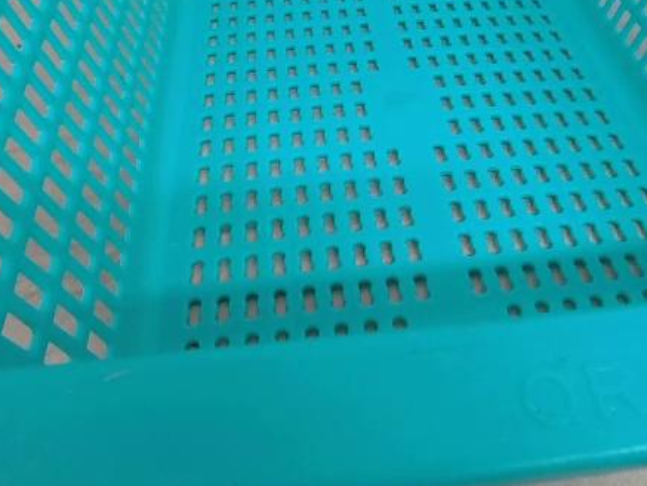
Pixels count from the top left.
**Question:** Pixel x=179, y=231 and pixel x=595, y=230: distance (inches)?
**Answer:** Approximately 5.7in.

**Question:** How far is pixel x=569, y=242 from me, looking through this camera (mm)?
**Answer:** 193mm, roughly.

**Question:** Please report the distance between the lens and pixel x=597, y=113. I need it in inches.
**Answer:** About 9.2in.

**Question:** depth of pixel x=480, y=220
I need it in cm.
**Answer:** Pixel x=480, y=220 sits about 19.9cm away.

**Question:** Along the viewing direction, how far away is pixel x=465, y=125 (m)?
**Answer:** The depth is 0.230m.

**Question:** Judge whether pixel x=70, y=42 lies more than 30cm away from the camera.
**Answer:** no

